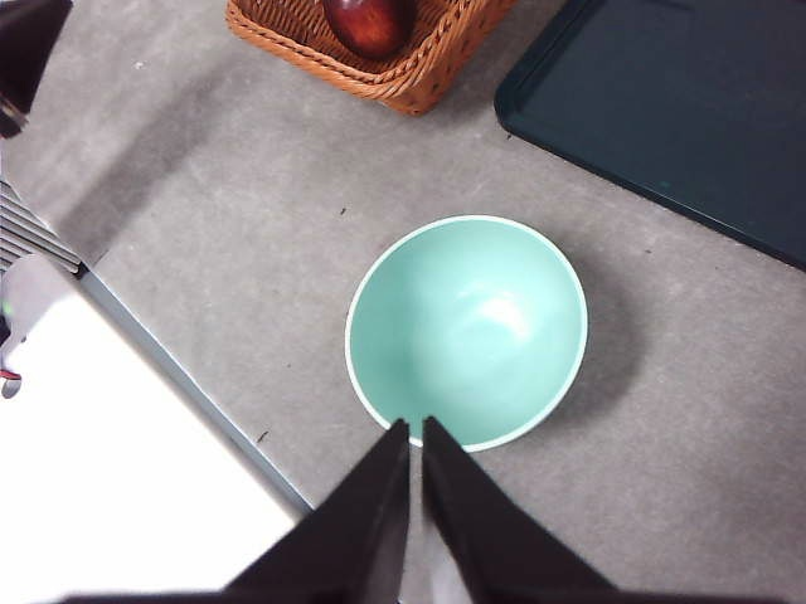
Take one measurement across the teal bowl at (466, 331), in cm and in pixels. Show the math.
Physical size ≈ 12.2 cm
Edges: (347, 314), (584, 349)
Size in the image = sqrt((584 - 347)^2 + (349 - 314)^2) = 240 px
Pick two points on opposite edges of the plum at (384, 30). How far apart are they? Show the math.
Physical size ≈ 5.7 cm
Edges: (333, 30), (412, 30)
Size in the image = 412 - 333 = 79 px
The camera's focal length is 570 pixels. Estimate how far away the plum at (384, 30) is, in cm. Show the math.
Distance from the camera = focal length * physical size / size in the image = 570 * 5.7 / 79 = 41.1 cm
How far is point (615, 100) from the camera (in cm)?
35.3
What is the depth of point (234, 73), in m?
0.49
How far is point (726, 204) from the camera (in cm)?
30.5
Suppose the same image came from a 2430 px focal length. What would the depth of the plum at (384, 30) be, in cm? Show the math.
Distance from the camera = focal length * physical size / size in the image = 2430 * 5.7 / 79 = 175.3 cm
